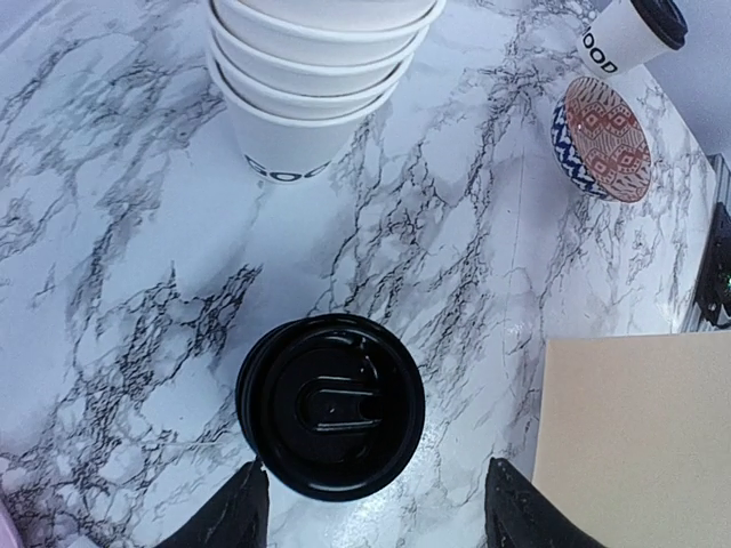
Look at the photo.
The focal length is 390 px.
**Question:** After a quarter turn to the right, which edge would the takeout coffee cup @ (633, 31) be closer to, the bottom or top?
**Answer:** Bottom.

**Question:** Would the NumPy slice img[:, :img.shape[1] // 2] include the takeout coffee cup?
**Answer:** No.

